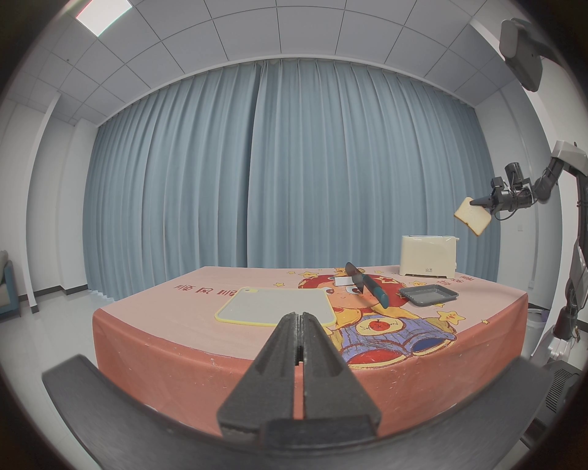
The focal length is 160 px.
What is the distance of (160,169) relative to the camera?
1.254 meters

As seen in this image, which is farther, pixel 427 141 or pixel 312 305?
pixel 427 141

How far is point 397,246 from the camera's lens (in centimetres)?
121.3

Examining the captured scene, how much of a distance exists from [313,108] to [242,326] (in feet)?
5.414

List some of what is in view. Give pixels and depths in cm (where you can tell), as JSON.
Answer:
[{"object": "bread", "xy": [473, 216]}, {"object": "toaster", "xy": [428, 255], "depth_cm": 49.0}]

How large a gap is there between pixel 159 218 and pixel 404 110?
2683mm

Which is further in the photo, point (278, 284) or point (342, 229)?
point (342, 229)

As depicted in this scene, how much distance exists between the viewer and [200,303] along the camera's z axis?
35.2 centimetres

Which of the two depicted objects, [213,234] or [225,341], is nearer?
[225,341]

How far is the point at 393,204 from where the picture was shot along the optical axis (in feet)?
3.984

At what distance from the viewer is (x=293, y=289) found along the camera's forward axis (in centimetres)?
47.3

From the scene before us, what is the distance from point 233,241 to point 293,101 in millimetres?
1379

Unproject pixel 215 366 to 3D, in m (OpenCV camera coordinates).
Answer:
(-0.107, 0.184, 0.169)

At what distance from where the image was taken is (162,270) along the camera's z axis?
1273mm

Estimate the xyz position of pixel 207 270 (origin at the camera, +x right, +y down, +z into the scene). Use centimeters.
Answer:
(-39.9, 17.1, 68.6)

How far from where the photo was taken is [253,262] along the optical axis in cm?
121.7

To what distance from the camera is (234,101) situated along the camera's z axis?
1231 mm

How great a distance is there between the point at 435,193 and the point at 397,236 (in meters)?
0.624
